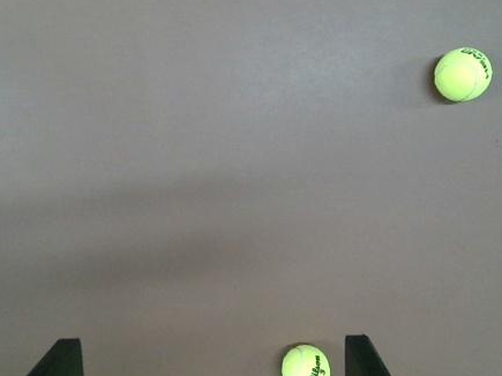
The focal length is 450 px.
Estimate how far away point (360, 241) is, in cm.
63.5
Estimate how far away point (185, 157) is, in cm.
62.3
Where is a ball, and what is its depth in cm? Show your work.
Position in the image: (463, 74)
Edge pixels: (463, 47), (463, 100)
Size in pixels = 100 - 47 = 53 px
True size ≈ 6.4 cm
Depth = focal length · true size / size in pixels = 450 · 6.4 / 53 = 54.3 cm
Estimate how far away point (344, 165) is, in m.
0.619
